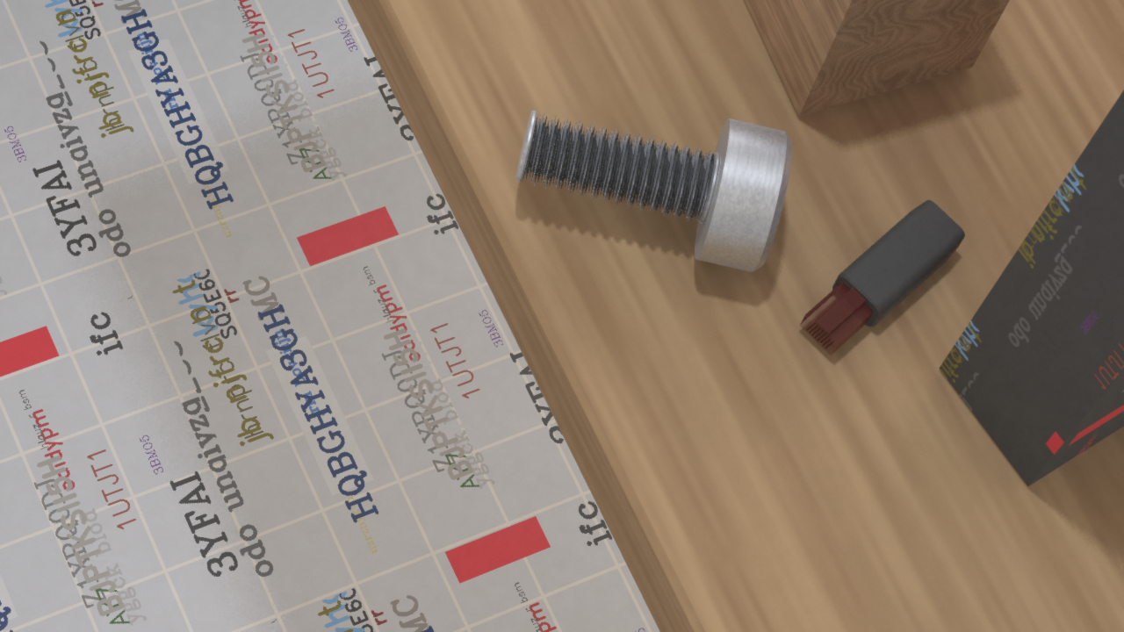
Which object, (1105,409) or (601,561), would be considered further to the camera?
(601,561)

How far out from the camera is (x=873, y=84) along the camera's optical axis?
76.5 centimetres

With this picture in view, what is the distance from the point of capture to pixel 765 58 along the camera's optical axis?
0.774 meters

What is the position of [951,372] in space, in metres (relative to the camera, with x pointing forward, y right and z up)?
(0.735, 0.103, -0.015)

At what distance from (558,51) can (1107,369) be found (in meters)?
0.185

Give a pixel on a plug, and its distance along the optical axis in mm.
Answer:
(884, 276), 736 mm

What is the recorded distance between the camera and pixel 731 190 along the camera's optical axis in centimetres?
71.3

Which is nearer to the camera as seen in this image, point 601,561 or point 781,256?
point 781,256

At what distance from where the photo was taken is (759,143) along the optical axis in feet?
2.359

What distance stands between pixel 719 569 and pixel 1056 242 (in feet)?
0.402

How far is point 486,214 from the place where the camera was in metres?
0.743

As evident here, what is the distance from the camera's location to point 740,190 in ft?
2.341

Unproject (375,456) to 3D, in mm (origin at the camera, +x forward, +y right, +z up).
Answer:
(1598, -107, -81)

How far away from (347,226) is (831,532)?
38.07 inches

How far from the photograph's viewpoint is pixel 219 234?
64.66 inches

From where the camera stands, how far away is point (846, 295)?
2.405ft

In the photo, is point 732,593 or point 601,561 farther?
point 601,561

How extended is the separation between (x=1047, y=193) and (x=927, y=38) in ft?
0.188
